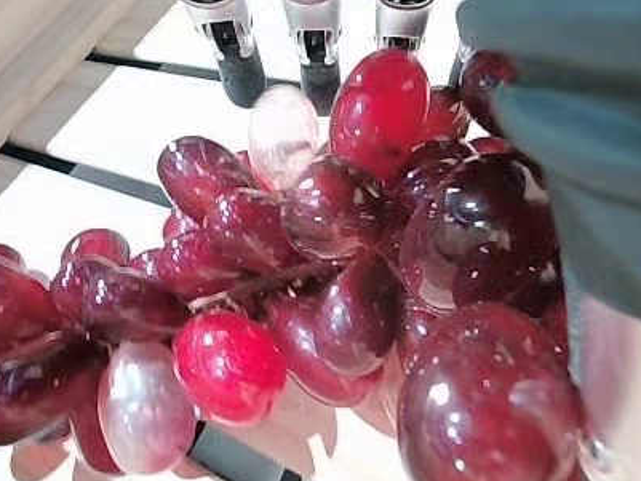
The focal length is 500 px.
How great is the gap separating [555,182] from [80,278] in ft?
0.422

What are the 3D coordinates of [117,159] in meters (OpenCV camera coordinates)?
(-0.092, -0.037, 0.236)

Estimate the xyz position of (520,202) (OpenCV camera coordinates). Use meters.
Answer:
(0.040, -0.008, 0.097)

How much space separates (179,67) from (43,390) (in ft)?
0.582

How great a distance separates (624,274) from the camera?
6.0cm

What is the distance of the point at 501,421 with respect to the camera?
0.082 meters

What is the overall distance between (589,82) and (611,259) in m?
0.023

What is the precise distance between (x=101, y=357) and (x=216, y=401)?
4.1 centimetres

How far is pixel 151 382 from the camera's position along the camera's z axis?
13.8 centimetres

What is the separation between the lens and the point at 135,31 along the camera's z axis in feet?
0.981

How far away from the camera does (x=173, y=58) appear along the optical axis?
26.7 cm

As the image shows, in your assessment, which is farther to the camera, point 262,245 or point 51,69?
point 51,69

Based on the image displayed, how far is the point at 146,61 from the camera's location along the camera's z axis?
0.903 ft

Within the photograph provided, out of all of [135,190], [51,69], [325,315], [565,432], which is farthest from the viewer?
[51,69]

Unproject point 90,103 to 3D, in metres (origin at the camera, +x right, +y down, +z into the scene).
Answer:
(-0.119, -0.072, 0.271)

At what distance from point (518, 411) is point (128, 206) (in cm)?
17.9

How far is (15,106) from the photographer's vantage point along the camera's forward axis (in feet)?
0.957

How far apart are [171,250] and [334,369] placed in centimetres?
5.7

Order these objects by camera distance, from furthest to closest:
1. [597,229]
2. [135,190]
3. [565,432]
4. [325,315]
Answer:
[135,190] → [325,315] → [565,432] → [597,229]

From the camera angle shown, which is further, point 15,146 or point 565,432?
point 15,146

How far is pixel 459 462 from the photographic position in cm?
8.3

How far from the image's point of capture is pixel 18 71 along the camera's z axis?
0.299 m
